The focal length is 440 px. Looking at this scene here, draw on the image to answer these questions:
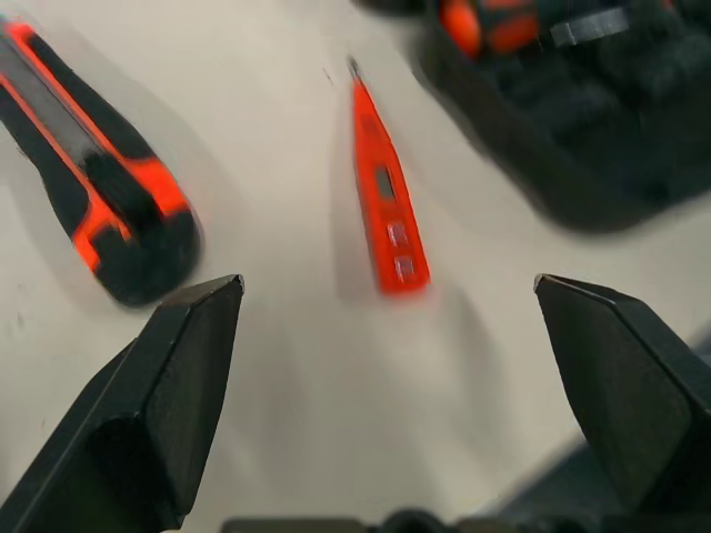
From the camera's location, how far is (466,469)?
129 millimetres

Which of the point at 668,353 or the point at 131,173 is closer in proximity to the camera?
the point at 668,353

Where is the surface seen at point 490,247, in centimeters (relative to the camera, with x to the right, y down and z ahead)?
(4.9, -0.8, 16.0)

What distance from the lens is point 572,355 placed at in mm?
90

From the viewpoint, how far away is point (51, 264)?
0.141 m

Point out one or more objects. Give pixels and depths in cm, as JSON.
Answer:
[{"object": "knife", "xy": [100, 211], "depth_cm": 14.1}, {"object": "tester", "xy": [383, 194], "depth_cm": 16.0}]

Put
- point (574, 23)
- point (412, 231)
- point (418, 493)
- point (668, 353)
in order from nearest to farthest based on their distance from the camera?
1. point (668, 353)
2. point (418, 493)
3. point (412, 231)
4. point (574, 23)

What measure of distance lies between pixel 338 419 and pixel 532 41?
18.2cm

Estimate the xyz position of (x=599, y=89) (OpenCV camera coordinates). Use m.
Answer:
(0.105, -0.077, 0.187)

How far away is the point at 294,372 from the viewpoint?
0.134 meters

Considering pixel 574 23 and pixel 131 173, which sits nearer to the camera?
pixel 131 173

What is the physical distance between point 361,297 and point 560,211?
0.085 metres

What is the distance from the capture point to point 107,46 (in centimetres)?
18.7

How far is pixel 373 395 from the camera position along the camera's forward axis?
0.135m

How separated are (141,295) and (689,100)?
0.242 m

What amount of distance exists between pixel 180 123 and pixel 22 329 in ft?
0.302

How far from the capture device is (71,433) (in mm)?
57

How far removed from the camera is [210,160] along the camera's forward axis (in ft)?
0.547
